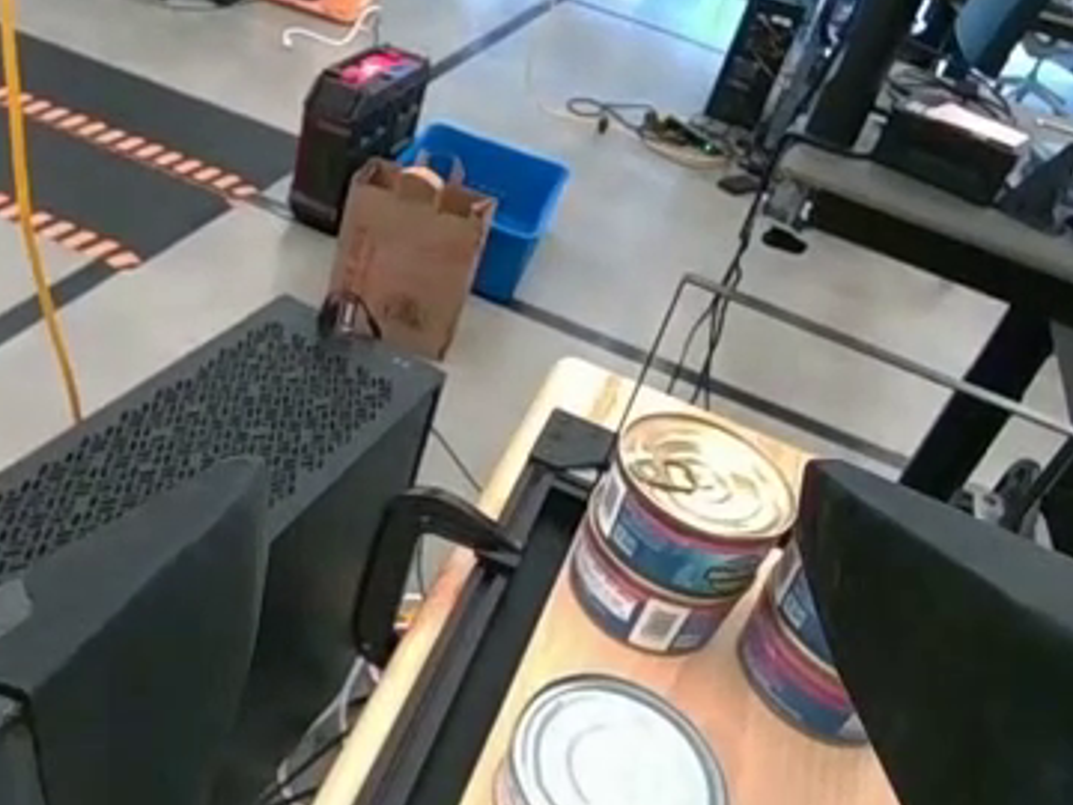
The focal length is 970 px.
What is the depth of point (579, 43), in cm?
439.9
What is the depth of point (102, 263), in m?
2.158
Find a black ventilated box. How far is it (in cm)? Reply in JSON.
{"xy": [296, 398], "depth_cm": 105.9}
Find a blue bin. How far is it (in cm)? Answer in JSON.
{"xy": [520, 177], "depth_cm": 266.6}
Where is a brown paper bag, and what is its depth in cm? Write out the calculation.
Location: (415, 225)
Endpoints: (340, 226), (473, 271)
Apparent size = √((473 − 340)² + (271 − 226)²) = 140 px
Physical size ≈ 30.1 cm
Depth = focal length × physical size / apparent size = 970 × 30.1 / 140 = 208.6 cm
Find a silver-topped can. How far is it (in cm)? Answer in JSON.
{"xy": [612, 800], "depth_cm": 35.4}
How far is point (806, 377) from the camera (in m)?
2.489
